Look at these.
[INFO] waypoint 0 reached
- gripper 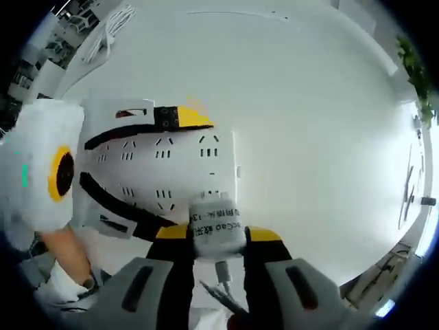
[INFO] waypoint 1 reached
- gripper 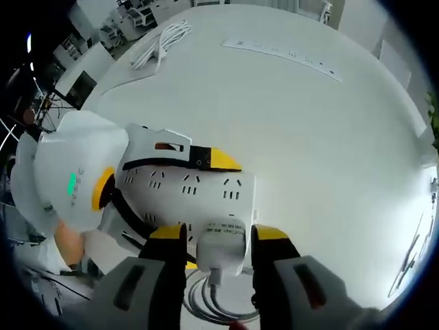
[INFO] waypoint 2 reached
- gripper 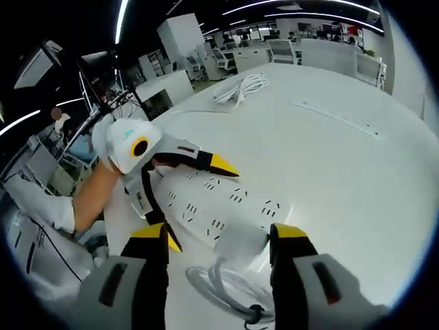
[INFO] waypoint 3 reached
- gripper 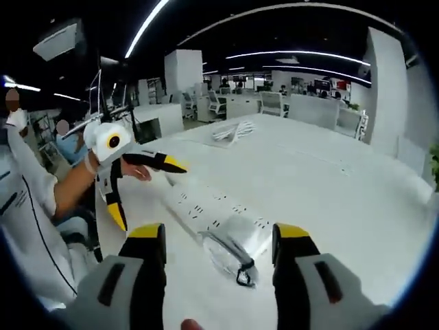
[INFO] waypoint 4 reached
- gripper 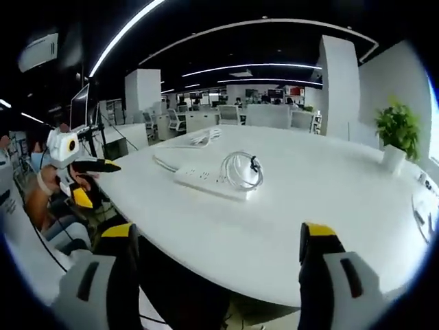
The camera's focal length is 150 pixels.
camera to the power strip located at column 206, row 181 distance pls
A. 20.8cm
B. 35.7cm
B
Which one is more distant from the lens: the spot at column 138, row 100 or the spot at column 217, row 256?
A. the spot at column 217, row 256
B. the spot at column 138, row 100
B
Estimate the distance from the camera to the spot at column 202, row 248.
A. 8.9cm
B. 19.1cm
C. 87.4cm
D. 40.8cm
B
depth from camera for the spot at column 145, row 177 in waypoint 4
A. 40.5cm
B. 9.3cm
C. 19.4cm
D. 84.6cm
A
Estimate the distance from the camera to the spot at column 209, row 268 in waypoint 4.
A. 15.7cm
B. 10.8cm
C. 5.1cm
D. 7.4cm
A
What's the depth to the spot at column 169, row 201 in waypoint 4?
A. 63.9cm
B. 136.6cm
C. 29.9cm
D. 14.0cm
C
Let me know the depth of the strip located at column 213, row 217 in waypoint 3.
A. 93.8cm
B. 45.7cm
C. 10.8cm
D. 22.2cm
D
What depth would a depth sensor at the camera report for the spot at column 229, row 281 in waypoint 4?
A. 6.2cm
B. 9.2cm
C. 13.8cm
C
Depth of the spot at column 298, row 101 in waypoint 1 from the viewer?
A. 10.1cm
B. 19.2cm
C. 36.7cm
B
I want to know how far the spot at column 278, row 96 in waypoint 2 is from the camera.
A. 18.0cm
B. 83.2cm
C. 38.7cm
C
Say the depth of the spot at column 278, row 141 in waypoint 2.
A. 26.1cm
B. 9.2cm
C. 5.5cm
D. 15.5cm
A
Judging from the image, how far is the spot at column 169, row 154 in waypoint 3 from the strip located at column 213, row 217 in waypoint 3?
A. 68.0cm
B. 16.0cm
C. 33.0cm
C
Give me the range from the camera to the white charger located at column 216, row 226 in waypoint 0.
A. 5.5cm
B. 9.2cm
B
